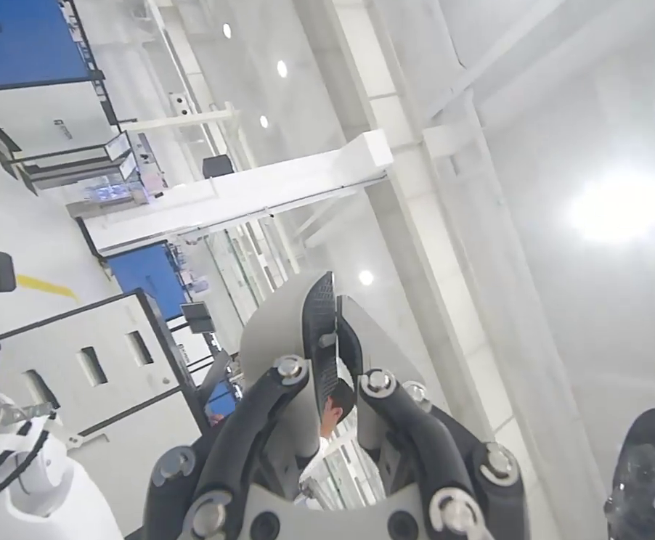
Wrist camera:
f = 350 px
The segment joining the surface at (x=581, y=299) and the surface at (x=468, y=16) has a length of 2353 mm.
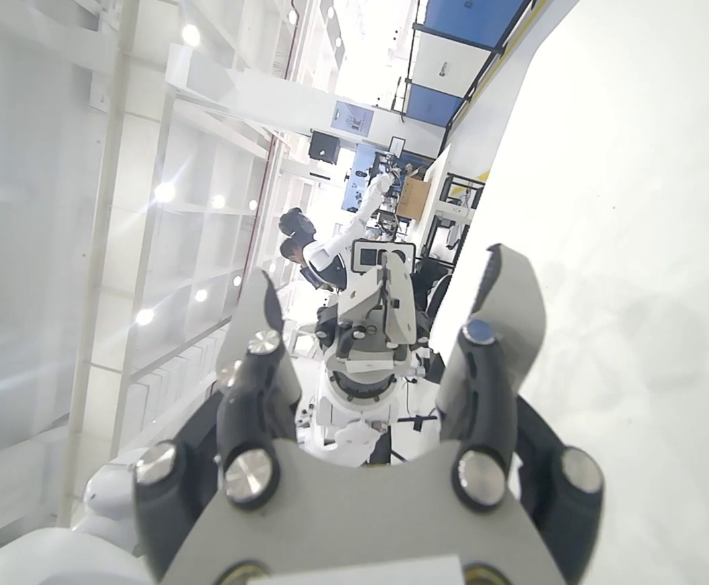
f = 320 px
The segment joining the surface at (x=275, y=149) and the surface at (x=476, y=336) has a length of 6158 mm.
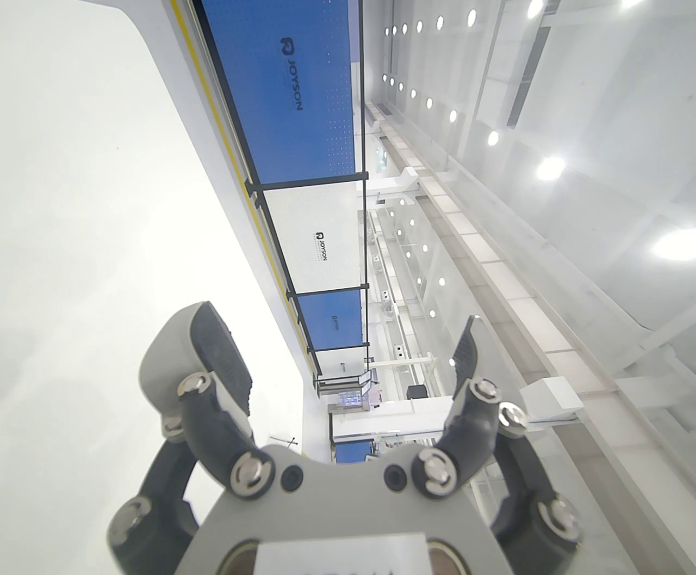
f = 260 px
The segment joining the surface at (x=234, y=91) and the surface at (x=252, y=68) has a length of 194 mm.
